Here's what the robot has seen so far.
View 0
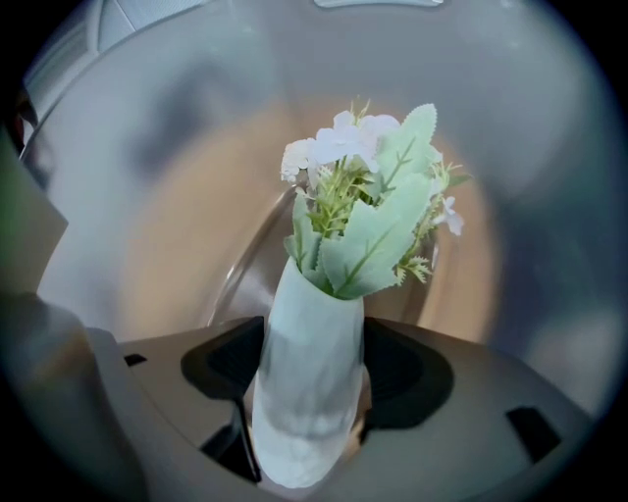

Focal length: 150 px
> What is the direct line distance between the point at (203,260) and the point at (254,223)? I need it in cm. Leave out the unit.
8.7
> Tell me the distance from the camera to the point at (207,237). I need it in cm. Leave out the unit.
17.3
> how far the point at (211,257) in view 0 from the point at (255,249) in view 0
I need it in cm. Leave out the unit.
6.2
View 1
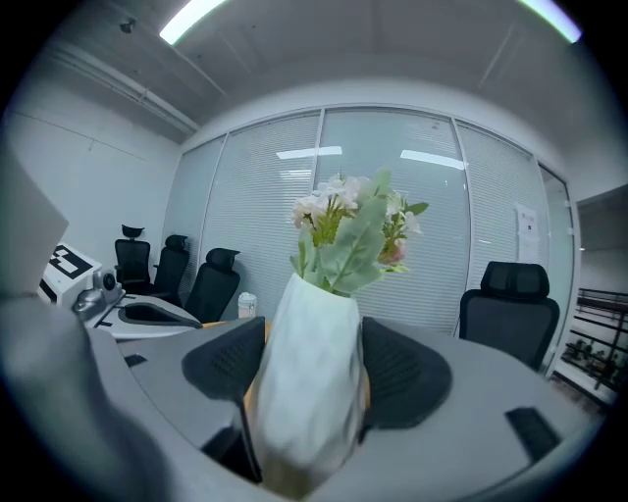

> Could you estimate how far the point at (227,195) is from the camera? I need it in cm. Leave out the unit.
118.6
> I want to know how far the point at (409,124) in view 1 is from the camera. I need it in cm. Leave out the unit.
80.2
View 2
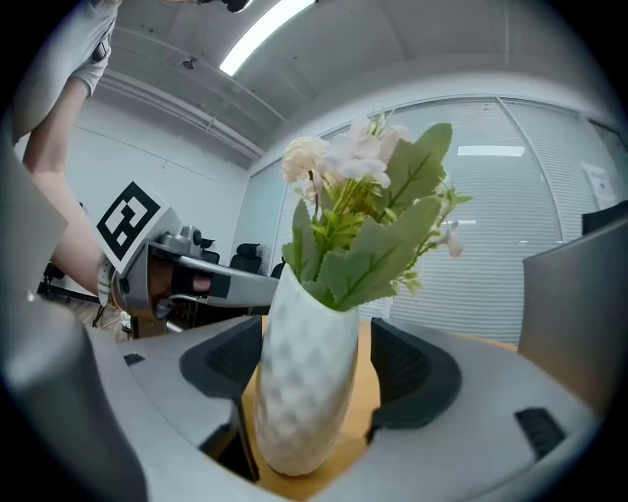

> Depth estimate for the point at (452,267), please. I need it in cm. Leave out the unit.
58.8
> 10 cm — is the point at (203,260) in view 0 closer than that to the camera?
no
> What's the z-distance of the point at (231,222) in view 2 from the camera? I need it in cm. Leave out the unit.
217.5
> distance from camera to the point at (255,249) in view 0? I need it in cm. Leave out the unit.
19.4
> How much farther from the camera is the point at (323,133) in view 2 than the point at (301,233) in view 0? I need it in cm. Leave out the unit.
129.4
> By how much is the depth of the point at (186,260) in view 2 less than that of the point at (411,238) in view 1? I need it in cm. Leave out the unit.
69.2
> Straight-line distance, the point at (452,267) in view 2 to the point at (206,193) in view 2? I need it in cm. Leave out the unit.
293.7
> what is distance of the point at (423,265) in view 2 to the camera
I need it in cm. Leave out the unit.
68.2
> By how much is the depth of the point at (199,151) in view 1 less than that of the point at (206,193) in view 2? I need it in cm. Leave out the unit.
52.2
